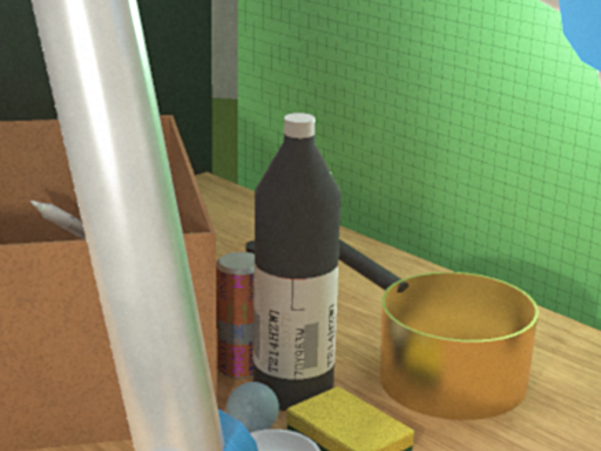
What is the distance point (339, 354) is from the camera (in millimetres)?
1369

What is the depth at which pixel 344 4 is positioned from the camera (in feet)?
5.66

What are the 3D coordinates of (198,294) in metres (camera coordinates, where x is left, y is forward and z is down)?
(0.099, 1.150, 0.067)

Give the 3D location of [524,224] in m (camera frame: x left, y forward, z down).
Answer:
(-0.303, 1.586, -0.001)

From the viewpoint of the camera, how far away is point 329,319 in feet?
4.03

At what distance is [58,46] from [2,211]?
83.2 cm

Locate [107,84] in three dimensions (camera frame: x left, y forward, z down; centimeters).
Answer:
(11.0, 67.9, -8.1)

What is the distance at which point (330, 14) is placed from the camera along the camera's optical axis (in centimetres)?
175.0

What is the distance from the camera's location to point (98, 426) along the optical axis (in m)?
1.18

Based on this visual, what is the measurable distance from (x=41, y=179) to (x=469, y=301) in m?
0.54

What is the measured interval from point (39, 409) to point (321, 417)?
0.28m

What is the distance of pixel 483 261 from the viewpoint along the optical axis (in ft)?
5.43

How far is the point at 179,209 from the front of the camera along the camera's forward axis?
1415 mm

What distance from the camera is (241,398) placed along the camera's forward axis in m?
1.18

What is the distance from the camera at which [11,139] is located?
4.719 ft
